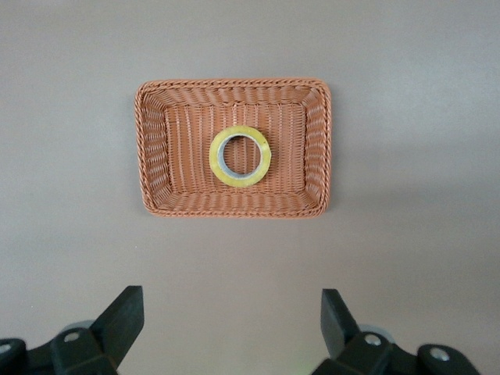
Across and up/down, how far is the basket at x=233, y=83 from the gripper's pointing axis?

0.9 inches to the left / 8.4 inches up

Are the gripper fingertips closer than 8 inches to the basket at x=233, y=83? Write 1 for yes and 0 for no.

0

